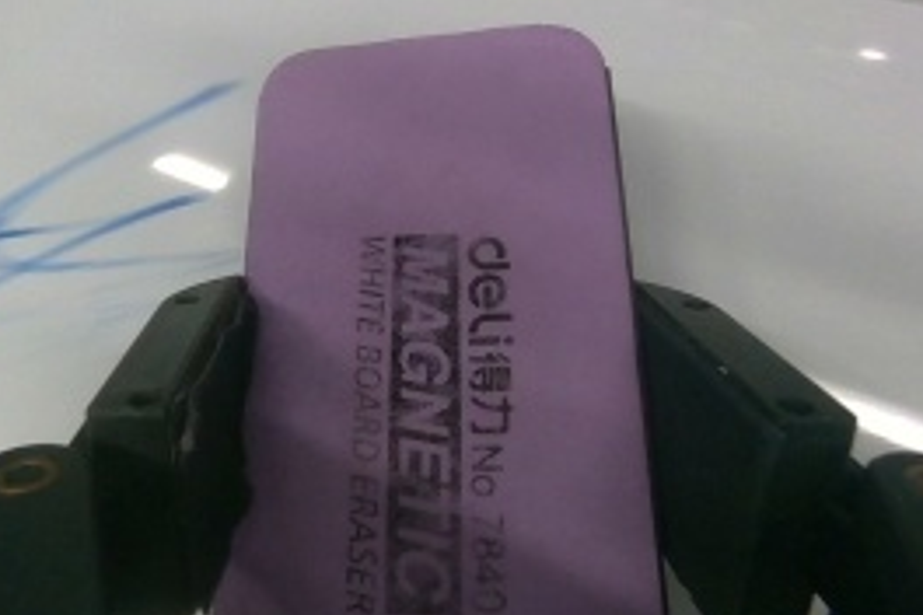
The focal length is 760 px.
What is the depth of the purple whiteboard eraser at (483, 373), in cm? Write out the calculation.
True size ~ 4.2 cm
Edge pixels: (256, 373), (634, 373)
Size in pixels = 634 - 256 = 378 px
Depth = focal length * true size / size in pixels = 760 * 4.2 / 378 = 8.4 cm
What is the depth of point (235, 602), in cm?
8.1
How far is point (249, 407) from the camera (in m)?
0.09
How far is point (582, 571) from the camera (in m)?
0.08
